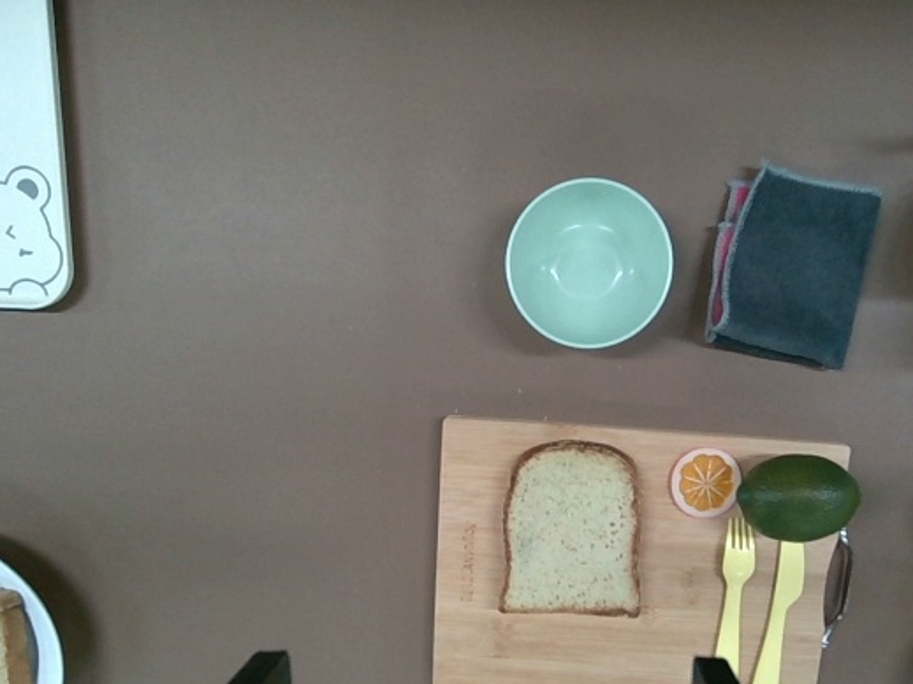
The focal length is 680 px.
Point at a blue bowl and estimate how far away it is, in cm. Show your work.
Location: (591, 262)
Opposite edges: (589, 178), (589, 347)
Size in pixels = 347 − 178 = 169 px
True size ≈ 12.2 cm
Distance from the camera = focal length × true size / size in pixels = 680 × 12.2 / 169 = 49.1 cm
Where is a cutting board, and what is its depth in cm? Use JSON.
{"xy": [547, 654], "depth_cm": 58.5}
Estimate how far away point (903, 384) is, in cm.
55.4
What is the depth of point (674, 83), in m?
0.523
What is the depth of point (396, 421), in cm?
56.8
